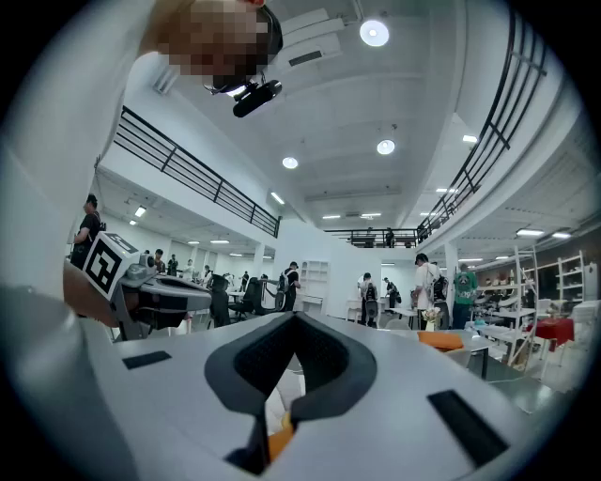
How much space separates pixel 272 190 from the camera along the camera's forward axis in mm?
6858

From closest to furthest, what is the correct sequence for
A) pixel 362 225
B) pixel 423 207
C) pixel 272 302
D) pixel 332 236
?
pixel 272 302, pixel 332 236, pixel 423 207, pixel 362 225

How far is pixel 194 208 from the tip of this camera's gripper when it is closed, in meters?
3.839

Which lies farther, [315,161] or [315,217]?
[315,217]

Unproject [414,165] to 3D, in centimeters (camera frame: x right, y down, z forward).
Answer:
(450.8, -296.7, 416.7)

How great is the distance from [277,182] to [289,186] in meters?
0.978

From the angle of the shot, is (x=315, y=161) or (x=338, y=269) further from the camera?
(x=315, y=161)

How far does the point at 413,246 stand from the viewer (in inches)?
216.90

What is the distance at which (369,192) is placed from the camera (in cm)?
687.3

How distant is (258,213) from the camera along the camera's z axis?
545.4 cm

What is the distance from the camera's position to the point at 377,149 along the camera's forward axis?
135.21 inches

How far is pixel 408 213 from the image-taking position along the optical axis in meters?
6.405

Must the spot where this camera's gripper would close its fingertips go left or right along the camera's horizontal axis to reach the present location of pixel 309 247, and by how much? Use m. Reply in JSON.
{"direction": "right", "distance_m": 0.436}

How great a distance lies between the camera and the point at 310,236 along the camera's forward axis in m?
5.359

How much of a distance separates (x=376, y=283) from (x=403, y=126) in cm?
524.7

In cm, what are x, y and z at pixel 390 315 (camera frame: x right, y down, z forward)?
(388.9, 306.0, 497.9)

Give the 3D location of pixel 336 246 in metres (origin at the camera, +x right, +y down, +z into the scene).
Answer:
(1.372, 0.144, 4.910)

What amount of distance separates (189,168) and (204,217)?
138.2 cm

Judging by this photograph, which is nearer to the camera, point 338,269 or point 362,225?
point 338,269

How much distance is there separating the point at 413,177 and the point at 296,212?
19.515ft

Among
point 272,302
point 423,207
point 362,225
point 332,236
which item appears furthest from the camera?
point 362,225

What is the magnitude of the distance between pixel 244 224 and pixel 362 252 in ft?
13.247

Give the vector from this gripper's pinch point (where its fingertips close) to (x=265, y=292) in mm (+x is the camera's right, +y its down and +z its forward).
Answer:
(-993, 1488, 4066)

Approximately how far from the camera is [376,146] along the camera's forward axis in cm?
427.7

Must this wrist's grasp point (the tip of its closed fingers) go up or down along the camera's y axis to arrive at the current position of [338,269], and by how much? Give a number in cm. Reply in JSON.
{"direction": "down", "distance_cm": 84.8}

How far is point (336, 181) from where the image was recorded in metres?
6.620

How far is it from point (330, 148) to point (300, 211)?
3.911 m
